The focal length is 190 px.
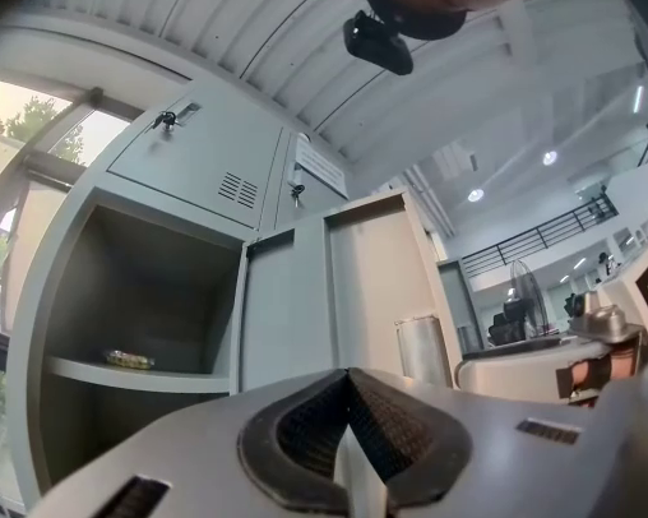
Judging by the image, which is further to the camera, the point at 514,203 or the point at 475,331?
the point at 514,203

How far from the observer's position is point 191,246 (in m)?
0.309

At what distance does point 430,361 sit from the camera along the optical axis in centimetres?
13.1

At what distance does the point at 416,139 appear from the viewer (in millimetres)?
1355

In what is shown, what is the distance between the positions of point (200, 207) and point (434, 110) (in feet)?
5.895

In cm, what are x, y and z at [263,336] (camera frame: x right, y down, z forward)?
(-8.2, 10.0, 23.9)

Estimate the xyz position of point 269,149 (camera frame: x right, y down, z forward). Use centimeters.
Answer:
(-13.9, -27.4, 45.5)

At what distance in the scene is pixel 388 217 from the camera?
222 mm

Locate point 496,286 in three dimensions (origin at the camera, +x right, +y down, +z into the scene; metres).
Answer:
(4.904, 0.679, 4.193)

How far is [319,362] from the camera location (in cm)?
17.0

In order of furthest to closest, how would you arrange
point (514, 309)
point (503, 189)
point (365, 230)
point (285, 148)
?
point (503, 189)
point (514, 309)
point (285, 148)
point (365, 230)

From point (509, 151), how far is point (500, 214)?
7.141ft

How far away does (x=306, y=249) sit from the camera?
24.2 cm

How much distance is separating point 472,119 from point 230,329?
1.915m

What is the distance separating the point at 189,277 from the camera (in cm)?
44.5

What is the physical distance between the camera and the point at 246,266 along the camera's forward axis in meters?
0.294

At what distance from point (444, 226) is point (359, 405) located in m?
6.630

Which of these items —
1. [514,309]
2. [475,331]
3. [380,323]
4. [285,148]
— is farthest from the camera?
[514,309]

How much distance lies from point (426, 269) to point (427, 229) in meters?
6.199

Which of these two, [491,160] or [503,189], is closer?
[491,160]

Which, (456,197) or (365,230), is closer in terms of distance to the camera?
(365,230)

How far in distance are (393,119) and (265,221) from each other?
5.463ft

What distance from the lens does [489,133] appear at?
111.96 inches
